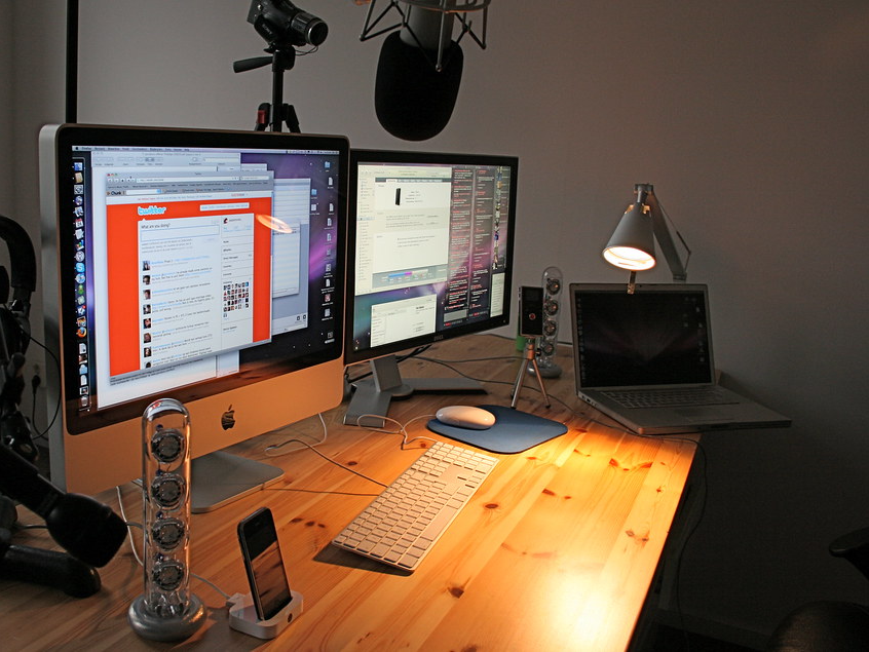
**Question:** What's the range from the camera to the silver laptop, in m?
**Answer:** 1.98 m.

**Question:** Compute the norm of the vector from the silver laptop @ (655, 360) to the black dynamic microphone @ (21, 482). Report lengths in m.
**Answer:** 1.26 m.

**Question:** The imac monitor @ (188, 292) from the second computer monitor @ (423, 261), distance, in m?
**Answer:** 0.57 m.

